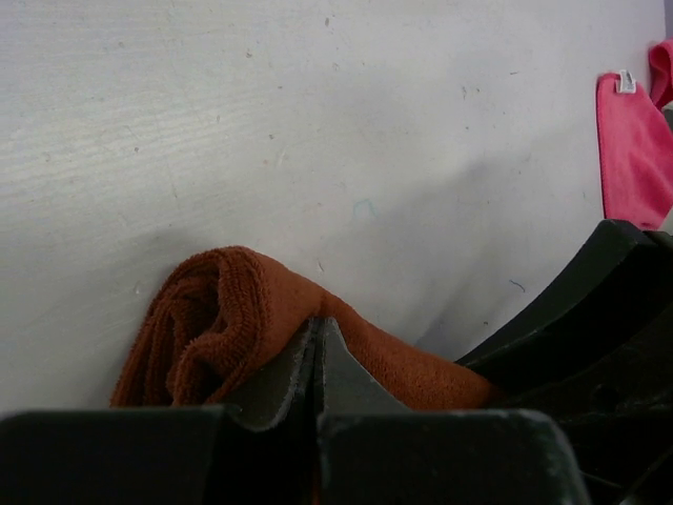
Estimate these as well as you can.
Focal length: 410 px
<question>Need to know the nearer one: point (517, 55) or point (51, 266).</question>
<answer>point (51, 266)</answer>
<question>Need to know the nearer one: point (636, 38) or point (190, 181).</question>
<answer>point (190, 181)</answer>
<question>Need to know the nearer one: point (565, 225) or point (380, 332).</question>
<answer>point (380, 332)</answer>
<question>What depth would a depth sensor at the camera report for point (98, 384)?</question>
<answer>approximately 12.4 centimetres</answer>
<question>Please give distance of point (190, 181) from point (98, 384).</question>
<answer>approximately 7.1 centimetres</answer>
